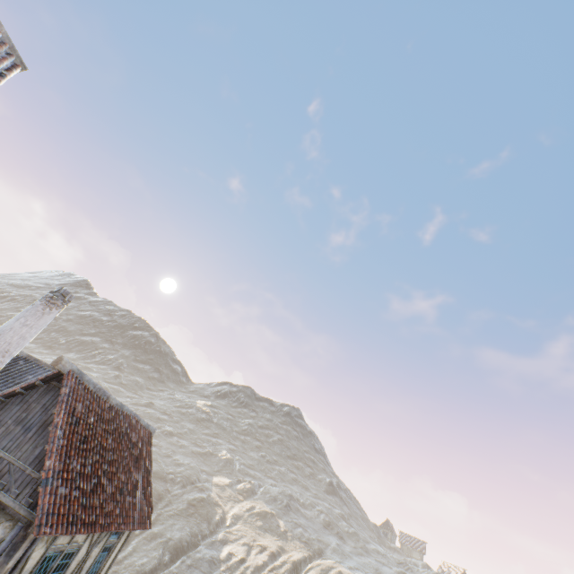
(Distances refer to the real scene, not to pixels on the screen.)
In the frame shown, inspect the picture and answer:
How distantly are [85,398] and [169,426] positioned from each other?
6427 centimetres

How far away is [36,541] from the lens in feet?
21.5

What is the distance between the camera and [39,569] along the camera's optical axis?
700 cm

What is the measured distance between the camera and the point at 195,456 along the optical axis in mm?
56281

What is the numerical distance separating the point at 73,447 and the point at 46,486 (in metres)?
1.35

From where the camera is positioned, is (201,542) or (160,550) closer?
(160,550)

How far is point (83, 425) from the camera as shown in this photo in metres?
8.56

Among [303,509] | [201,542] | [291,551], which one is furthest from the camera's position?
[303,509]

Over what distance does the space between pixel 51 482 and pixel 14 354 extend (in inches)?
179

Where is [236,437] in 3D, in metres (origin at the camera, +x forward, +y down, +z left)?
(79.38, 41.55, 14.01)

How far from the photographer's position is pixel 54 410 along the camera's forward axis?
7625 mm

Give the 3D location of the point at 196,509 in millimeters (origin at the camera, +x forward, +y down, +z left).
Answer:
(38844, 30165, 12199)

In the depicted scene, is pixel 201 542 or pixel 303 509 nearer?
pixel 201 542

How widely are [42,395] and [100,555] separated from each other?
6143 mm

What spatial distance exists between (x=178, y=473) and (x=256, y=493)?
53.4 ft

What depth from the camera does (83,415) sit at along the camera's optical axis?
8.70m

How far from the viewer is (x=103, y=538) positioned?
30.6 feet

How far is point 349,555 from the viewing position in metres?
46.4

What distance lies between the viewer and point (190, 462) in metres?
52.2

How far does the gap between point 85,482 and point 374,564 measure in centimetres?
6123

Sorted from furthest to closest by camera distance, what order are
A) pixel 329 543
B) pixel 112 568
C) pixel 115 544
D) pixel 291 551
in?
pixel 329 543 > pixel 291 551 > pixel 112 568 > pixel 115 544

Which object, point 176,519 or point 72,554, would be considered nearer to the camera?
point 72,554

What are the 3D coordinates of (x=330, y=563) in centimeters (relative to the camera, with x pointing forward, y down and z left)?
(3775, 3639, -572)
